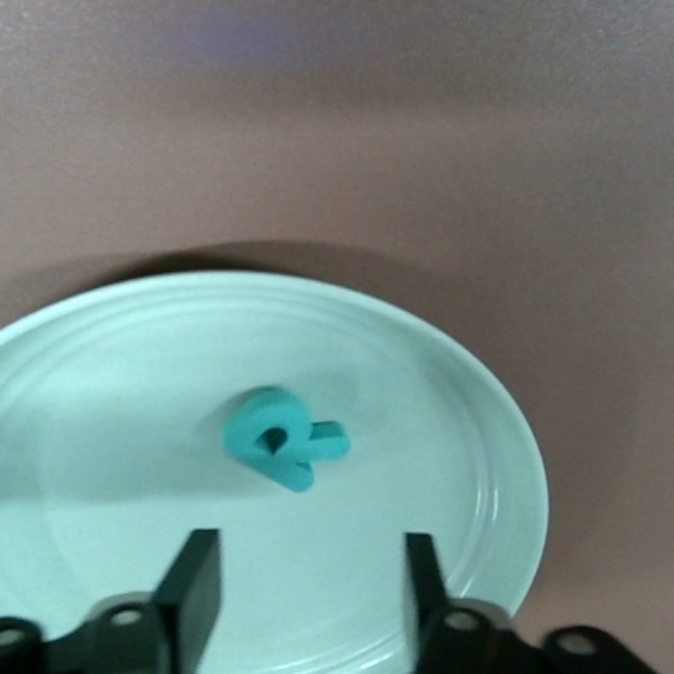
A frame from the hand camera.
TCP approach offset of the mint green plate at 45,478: 3.3cm
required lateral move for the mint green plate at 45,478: Left
